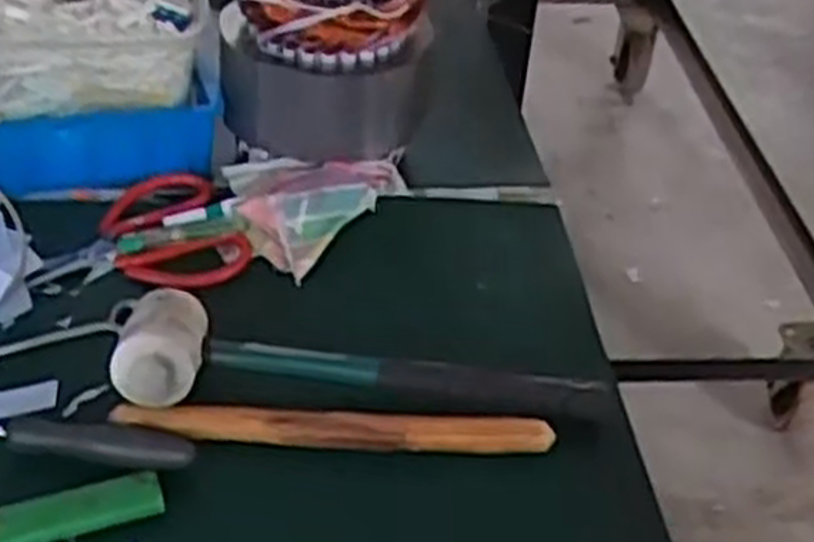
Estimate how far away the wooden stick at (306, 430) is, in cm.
62.9
